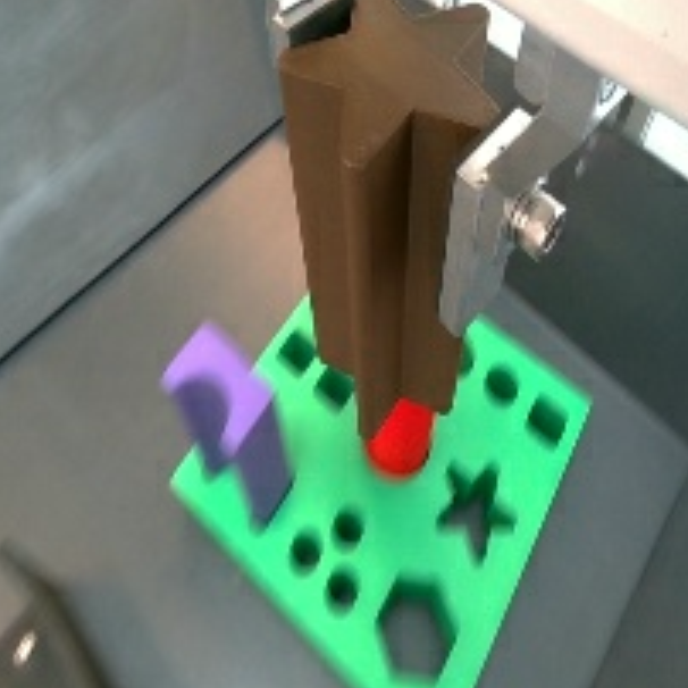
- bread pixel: not in this picture
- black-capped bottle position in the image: not in frame
- depth at point (287, 672) (cm): 38.5
- the green board at (413, 509) z-depth (cm): 37.9
